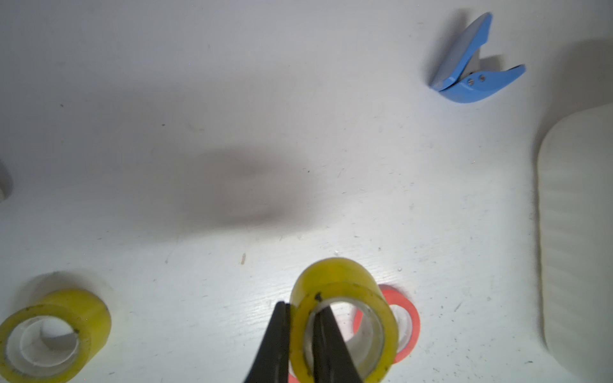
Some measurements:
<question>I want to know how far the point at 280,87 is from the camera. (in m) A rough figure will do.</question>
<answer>0.16m</answer>
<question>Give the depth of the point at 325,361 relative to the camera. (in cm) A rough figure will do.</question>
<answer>6cm</answer>
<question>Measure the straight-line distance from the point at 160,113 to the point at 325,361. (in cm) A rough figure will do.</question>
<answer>16cm</answer>
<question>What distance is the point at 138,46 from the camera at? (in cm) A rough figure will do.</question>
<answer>14cm</answer>
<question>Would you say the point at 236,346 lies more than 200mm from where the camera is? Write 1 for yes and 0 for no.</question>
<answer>0</answer>
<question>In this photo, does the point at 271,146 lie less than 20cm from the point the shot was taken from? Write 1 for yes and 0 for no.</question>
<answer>1</answer>
